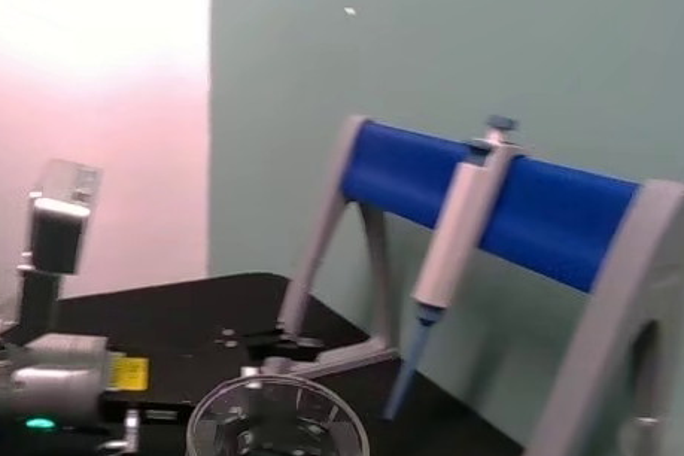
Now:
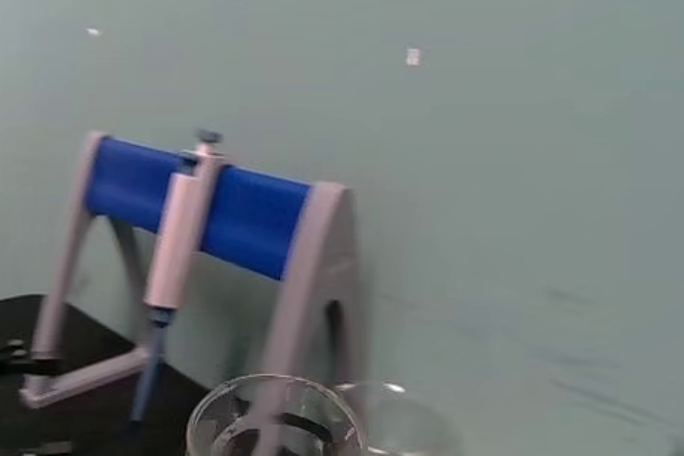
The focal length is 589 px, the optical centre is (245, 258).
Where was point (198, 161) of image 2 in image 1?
[490, 150]
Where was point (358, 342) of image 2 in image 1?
[668, 370]
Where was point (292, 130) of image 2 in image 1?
[592, 116]
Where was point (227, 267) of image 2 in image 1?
[485, 265]
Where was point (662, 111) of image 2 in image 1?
out of view
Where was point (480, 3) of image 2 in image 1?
out of view
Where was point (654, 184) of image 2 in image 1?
out of view
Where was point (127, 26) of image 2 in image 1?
[389, 4]
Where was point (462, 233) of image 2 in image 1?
out of view
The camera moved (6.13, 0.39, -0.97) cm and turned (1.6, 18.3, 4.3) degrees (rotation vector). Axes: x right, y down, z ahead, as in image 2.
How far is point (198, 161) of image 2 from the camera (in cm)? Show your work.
In image 1: (490, 150)
Lens distortion: small
Without the rotation = (490, 150) rotated by (-1.6, -18.3, -4.3) degrees = (281, 164)
Disparity in x = 281 − 198 = 83 px
Pixels from centre = 281 − 245 = 36 px
Depth = (focal length × move right − pixels from centre × move ahead) / disparity = (589 × 6.13 − 36 × (-0.97)) / 83 = (3610.57 − (-34.92)) / 83 = 3645.49 / 83 = 43.9 cm
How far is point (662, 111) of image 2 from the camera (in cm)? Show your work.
In image 1: out of view, so can't triangulate
Depth ≈ 32.3 cm
